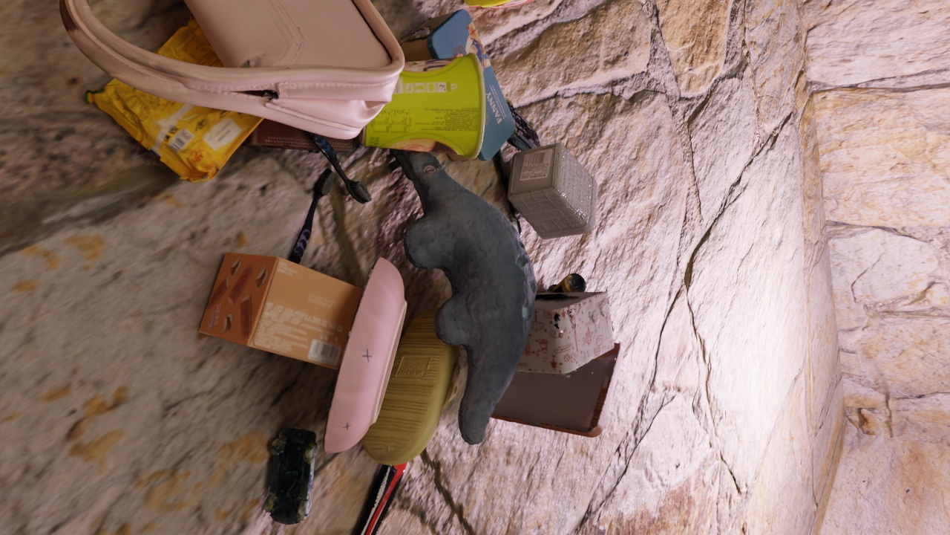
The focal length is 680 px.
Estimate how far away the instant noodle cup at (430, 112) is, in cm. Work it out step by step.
Edges: (364, 128), (484, 128)
Actual span ≈ 12.6 cm
Apparent span = 484 - 364 = 120 px
Distance = focal length × actual span / apparent span = 680 × 12.6 / 120 = 71.4 cm
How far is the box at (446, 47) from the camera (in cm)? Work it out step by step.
Edges: (431, 18), (488, 158)
Actual span ≈ 18.5 cm
Apparent span = √((488 - 431)² + (158 - 18)²) = 151 px
Distance = focal length × actual span / apparent span = 680 × 18.5 / 151 = 83.3 cm
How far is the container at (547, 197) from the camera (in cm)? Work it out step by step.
Edges: (552, 144), (552, 238)
Actual span ≈ 13.2 cm
Apparent span = 238 - 144 = 94 px
Distance = focal length × actual span / apparent span = 680 × 13.2 / 94 = 95.5 cm
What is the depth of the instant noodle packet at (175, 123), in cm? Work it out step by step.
Edges: (159, 49), (232, 154)
Actual span ≈ 10.6 cm
Apparent span = √((232 - 159)² + (154 - 49)²) = 128 px
Distance = focal length × actual span / apparent span = 680 × 10.6 / 128 = 56.3 cm
